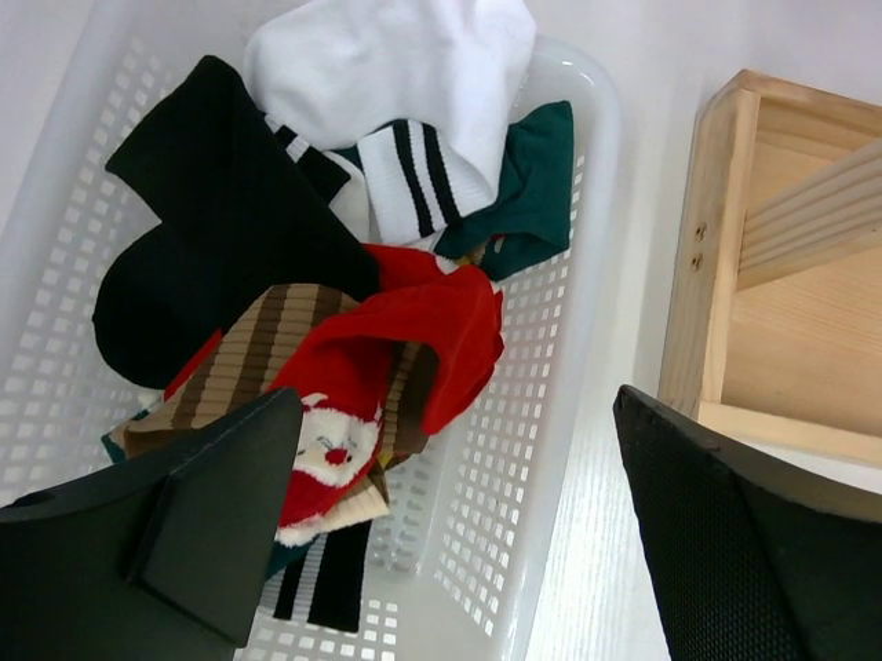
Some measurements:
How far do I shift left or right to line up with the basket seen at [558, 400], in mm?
Best guess: 50 mm right.
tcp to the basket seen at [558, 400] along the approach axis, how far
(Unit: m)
It's 0.057 m.
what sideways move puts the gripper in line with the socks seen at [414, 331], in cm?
It comes to 1.5 cm left.
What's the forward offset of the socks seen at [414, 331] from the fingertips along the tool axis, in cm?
Approximately 5.9 cm.
